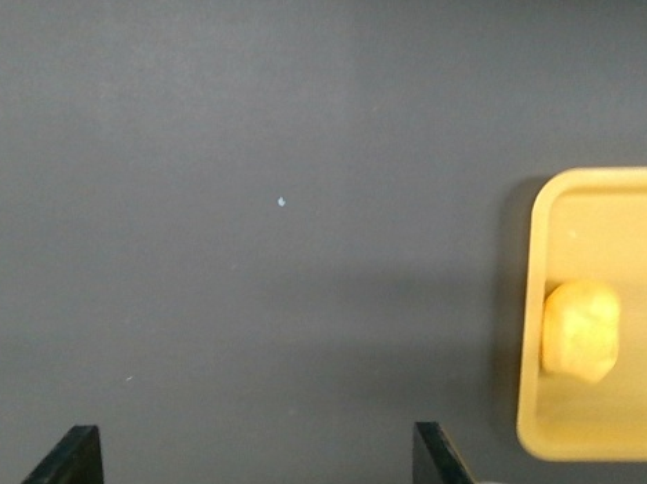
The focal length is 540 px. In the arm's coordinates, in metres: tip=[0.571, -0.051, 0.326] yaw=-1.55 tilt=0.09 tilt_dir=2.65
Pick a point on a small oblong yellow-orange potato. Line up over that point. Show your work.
Small oblong yellow-orange potato: pixel (581, 313)
Where the gripper would land: (296, 266)
Error right in the image ≈ 0.238 m
Error up in the image ≈ -0.035 m
Image right, in the arm's axes = (cos(yaw), sin(yaw)) = (cos(-1.55), sin(-1.55)) = (0.021, -1.000)
Image up, in the arm's axes = (-sin(yaw), cos(yaw)) = (1.000, 0.021)
Move = error right × image right + error up × image up = 0.238 × (0.021, -1.000) + (-0.035) × (1.000, 0.021) = (-0.030, -0.239) m
Goal = tip + move = (0.571, -0.051) + (-0.030, -0.239) = (0.541, -0.290) m
Length of the move = √((-0.030)² + (-0.239)²) = 0.241 m
Lined up before the move (within 0.02 m)? 0.241 ≥ 0.02, so no
